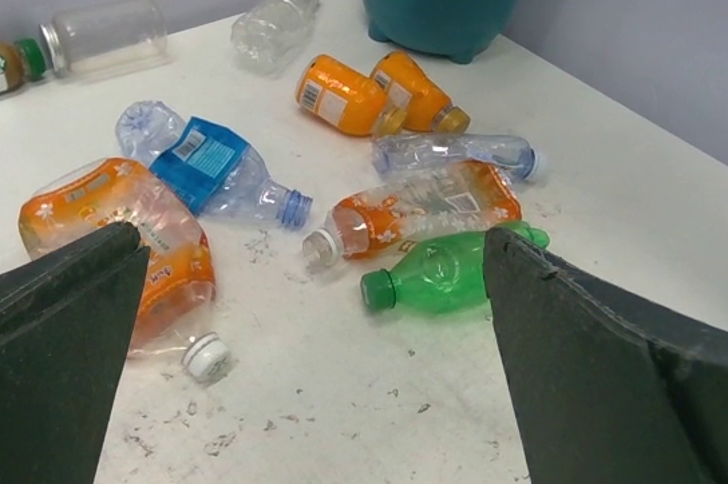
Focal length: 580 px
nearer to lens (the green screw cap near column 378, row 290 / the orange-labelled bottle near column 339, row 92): green screw cap
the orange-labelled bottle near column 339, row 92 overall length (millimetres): 117
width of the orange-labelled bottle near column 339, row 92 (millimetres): 62
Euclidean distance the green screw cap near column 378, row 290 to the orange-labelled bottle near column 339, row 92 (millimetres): 235
